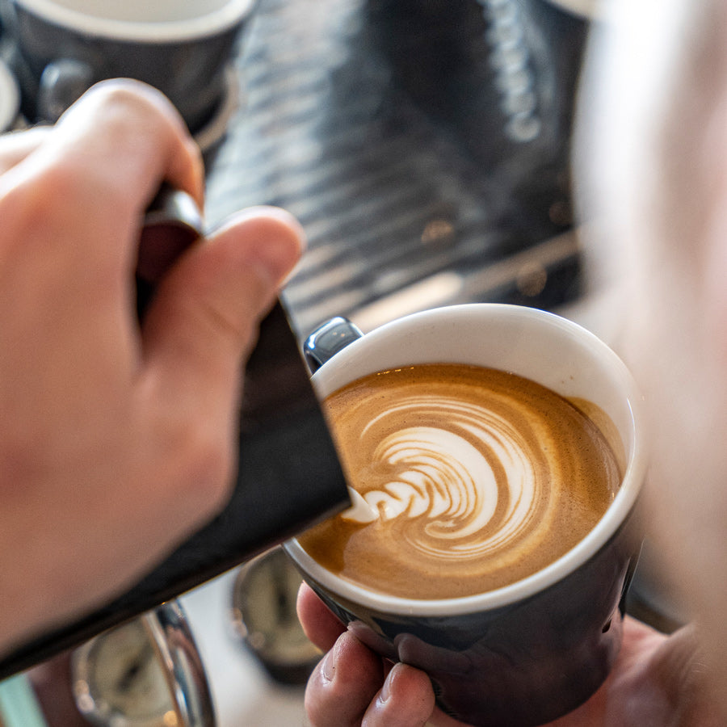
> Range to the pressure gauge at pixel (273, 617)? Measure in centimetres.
45.0 centimeters
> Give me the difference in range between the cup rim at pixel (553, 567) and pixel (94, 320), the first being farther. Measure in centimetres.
5.0 centimeters
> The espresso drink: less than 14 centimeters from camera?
no
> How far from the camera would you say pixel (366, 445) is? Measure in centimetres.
34.4 centimeters
